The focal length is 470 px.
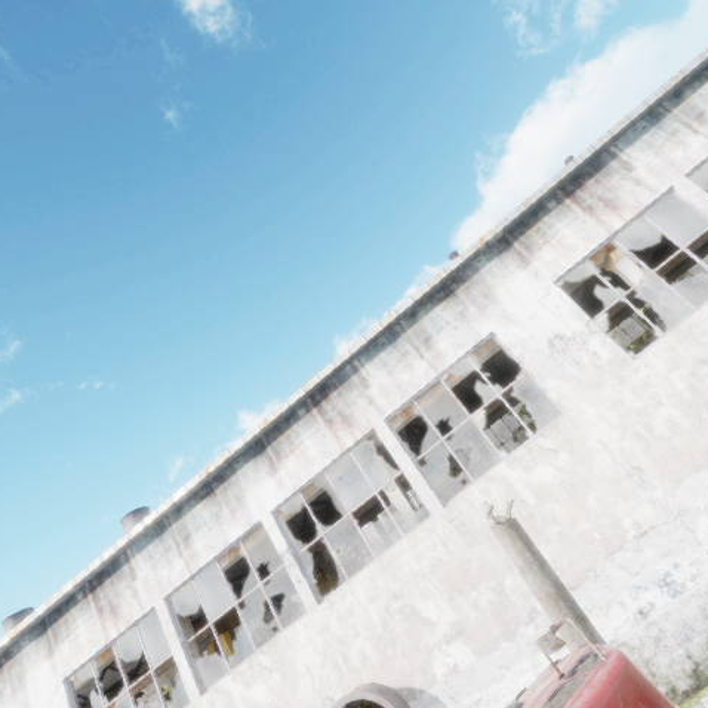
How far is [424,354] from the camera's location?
12824 millimetres

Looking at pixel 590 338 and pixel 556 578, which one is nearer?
pixel 556 578

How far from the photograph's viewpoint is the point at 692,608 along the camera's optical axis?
985 centimetres

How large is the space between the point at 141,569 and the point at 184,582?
150cm

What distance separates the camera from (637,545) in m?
10.4

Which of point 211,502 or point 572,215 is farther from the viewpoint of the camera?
point 211,502

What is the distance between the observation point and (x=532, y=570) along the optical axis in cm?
676

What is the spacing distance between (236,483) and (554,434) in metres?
8.85

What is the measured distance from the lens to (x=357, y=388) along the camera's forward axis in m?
13.4

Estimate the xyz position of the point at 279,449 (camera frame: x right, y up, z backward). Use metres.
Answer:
(-2.10, -2.65, -13.95)

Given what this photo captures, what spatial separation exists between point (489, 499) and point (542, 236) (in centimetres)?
685

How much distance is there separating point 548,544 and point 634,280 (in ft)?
26.6

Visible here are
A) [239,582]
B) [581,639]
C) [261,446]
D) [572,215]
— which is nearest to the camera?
[581,639]

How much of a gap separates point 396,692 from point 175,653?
20.6ft

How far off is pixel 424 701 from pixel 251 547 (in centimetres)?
764

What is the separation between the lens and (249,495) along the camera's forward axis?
46.1 feet

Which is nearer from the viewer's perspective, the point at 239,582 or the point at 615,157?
the point at 615,157

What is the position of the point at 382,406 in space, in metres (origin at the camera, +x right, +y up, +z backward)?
(0.81, -1.36, -13.01)

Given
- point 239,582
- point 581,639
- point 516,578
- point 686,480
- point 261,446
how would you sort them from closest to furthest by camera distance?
point 581,639 < point 686,480 < point 516,578 < point 261,446 < point 239,582

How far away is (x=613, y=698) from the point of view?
14.4ft

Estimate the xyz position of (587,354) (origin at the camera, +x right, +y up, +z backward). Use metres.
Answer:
(5.66, 0.02, -11.31)

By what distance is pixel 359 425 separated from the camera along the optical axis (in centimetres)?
1317

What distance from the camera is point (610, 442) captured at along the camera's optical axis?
10.8m
